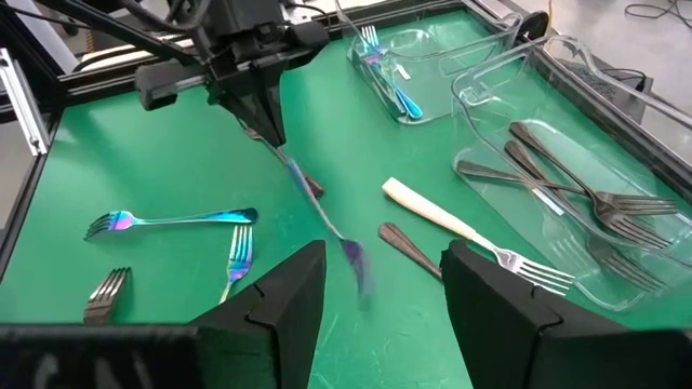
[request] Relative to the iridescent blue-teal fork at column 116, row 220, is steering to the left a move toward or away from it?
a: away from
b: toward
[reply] b
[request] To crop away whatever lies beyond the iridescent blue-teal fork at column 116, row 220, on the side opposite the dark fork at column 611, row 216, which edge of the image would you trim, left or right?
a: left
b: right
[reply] a
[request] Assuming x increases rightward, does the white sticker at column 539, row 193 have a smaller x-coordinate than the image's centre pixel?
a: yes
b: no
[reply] b
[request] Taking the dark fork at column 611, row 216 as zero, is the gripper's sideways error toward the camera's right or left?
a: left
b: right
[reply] a
